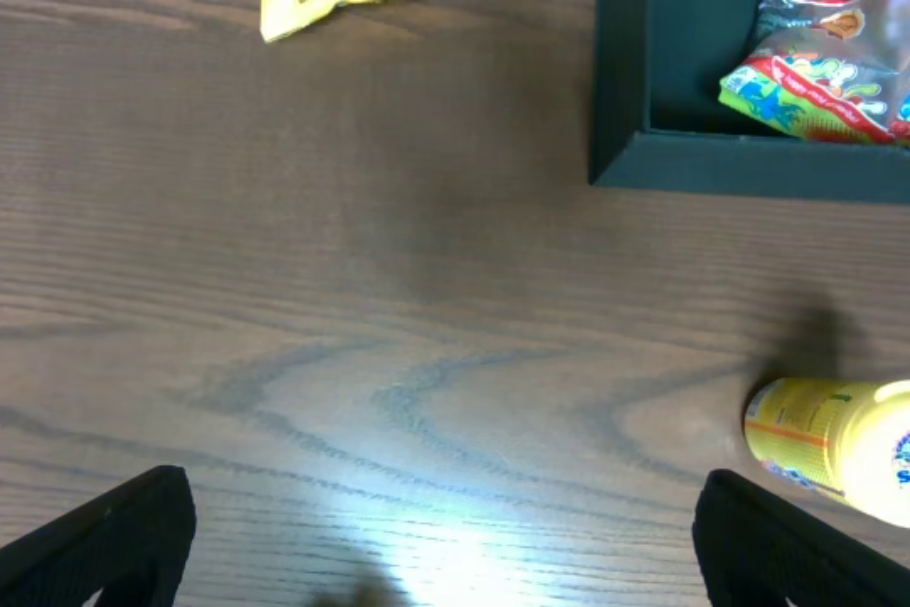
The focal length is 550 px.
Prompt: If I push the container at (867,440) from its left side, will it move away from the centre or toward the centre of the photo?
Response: away from the centre

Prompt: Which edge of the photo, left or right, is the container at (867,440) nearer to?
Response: right

